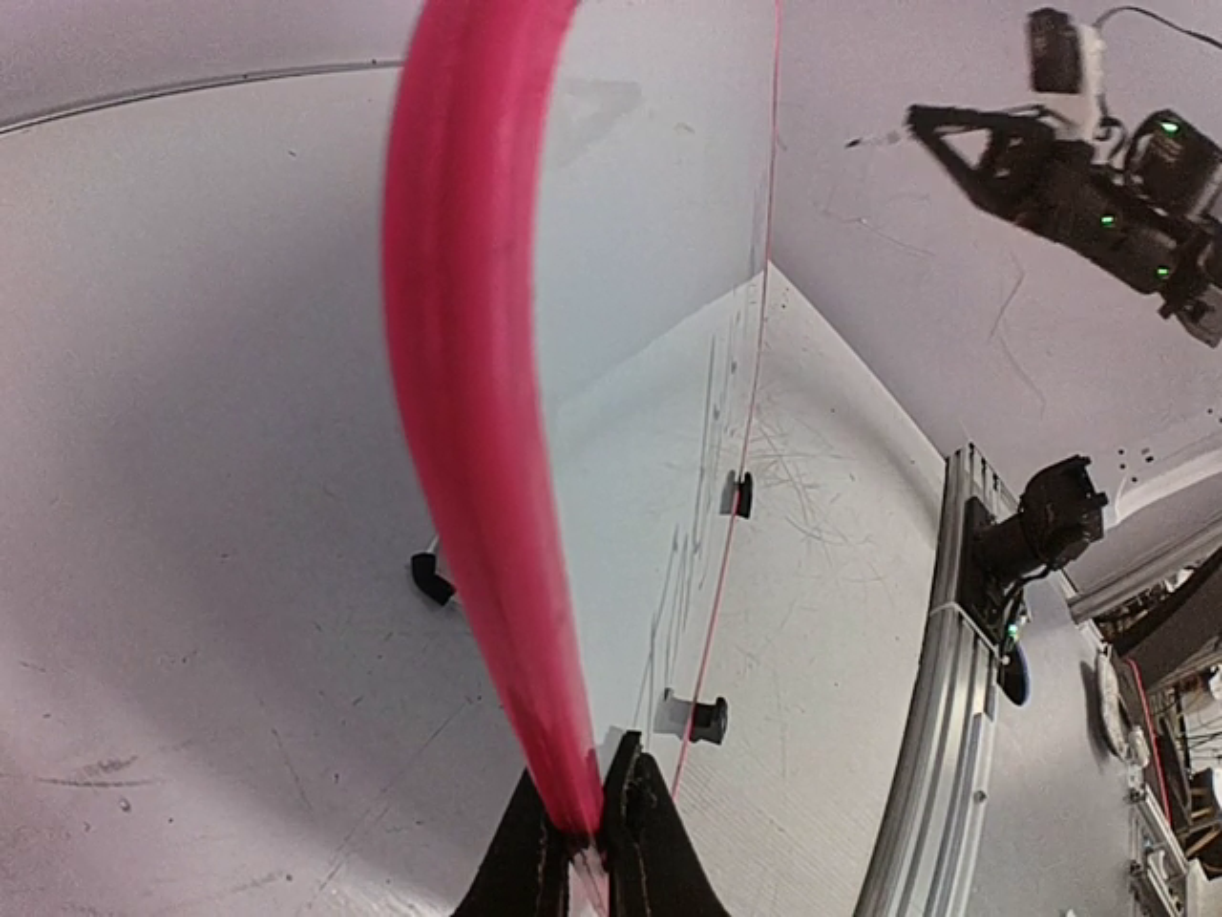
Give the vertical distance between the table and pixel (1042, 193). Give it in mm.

278 mm.

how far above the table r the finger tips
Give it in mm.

174 mm.

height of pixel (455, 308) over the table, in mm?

237 mm.

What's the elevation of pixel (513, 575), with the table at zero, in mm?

223 mm.

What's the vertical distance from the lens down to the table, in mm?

264 mm.

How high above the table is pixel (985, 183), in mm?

254 mm.

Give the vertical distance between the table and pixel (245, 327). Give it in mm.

0 mm.

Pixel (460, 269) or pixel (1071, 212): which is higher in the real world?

Pixel (1071, 212).

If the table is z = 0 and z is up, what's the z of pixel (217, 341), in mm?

0 mm.

